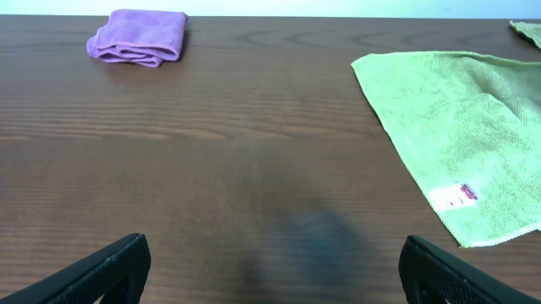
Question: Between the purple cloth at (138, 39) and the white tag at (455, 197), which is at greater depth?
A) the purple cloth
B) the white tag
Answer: A

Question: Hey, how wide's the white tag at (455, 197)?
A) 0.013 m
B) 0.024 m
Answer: B

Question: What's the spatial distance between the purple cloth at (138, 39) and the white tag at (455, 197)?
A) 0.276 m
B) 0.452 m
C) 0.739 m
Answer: B

